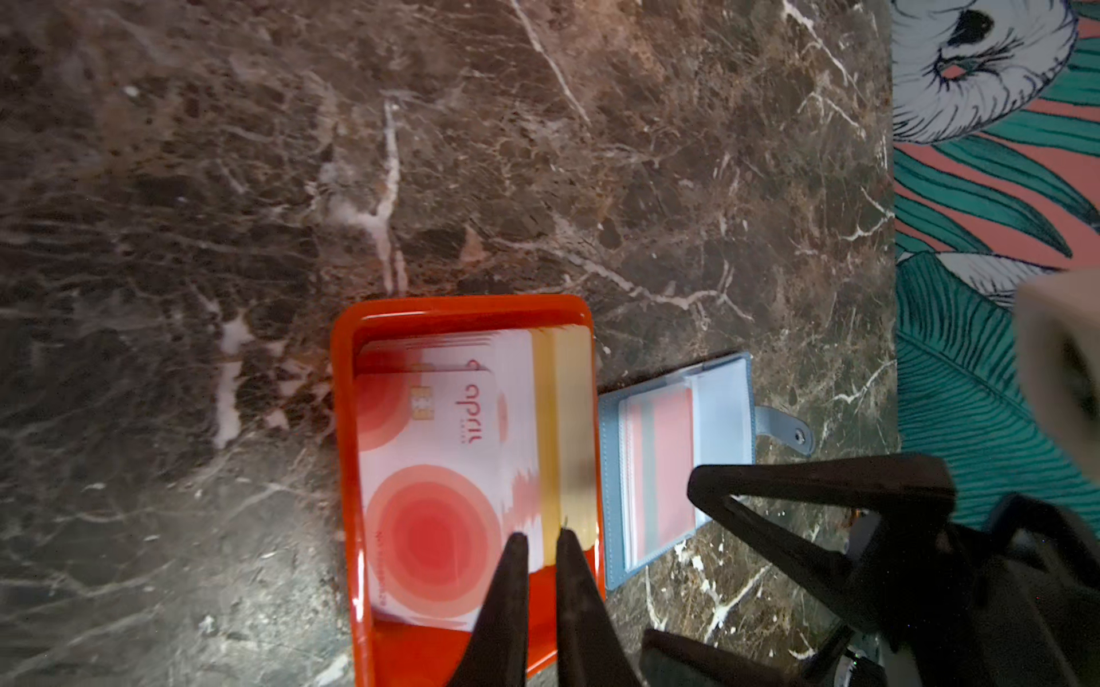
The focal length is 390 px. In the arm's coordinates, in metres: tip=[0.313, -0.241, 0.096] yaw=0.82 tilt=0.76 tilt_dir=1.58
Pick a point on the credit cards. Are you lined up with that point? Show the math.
Credit cards: at (434, 476)
Going straight down, the gripper lands at: (455, 491)
Offset right in the picture ≈ -0.006 m
Offset up in the picture ≈ 0.004 m
Picture right, in the arm's axes = (cos(yaw), sin(yaw)) = (cos(0.82), sin(0.82)) = (0.682, 0.731)
Picture up, in the arm's axes = (-sin(yaw), cos(yaw)) = (-0.731, 0.682)
Move = offset right · picture right + offset up · picture up = -0.006 · (0.682, 0.731) + 0.004 · (-0.731, 0.682) = (-0.007, -0.002) m
Target = tip + move = (0.313, -0.241) + (-0.007, -0.002) = (0.306, -0.243) m
Length of the move = √((-0.007)² + (-0.002)²) = 0.007 m
Lined up (within 0.02 m)? 0.007 < 0.02, so yes
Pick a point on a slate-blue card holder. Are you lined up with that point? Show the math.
Slate-blue card holder: at (723, 387)
Going straight down, the gripper lands at: (455, 491)
Offset right in the picture ≈ 0.208 m
Offset up in the picture ≈ 0.018 m
Picture right, in the arm's axes = (cos(yaw), sin(yaw)) = (cos(0.82), sin(0.82)) = (0.682, 0.731)
Picture up, in the arm's axes = (-sin(yaw), cos(yaw)) = (-0.731, 0.682)
Move = offset right · picture right + offset up · picture up = 0.208 · (0.682, 0.731) + 0.018 · (-0.731, 0.682) = (0.129, 0.164) m
Target = tip + move = (0.313, -0.241) + (0.129, 0.164) = (0.442, -0.077) m
Length of the move = √(0.129² + 0.164²) = 0.209 m
Lined up (within 0.02 m)? 0.209 ≥ 0.02, so no
